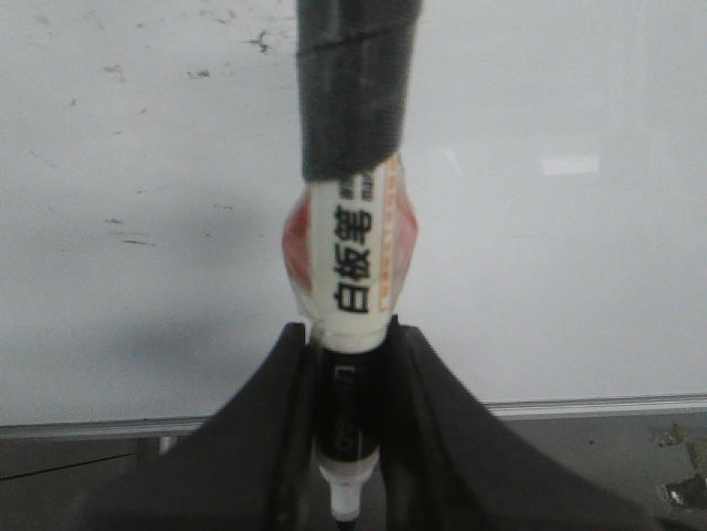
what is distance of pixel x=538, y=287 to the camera 25.0 cm
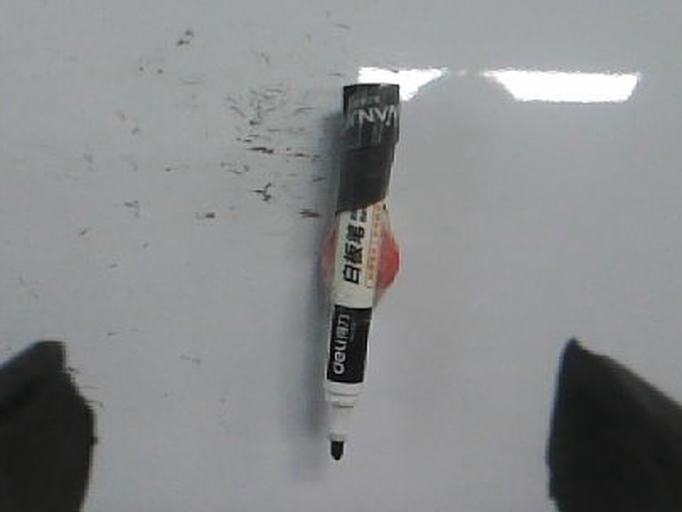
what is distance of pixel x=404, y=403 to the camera 33.4 cm
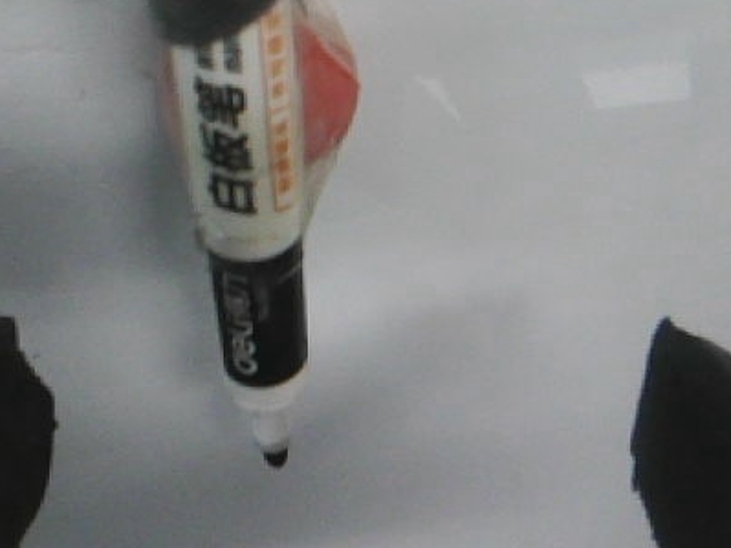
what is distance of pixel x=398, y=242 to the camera 16.6 cm
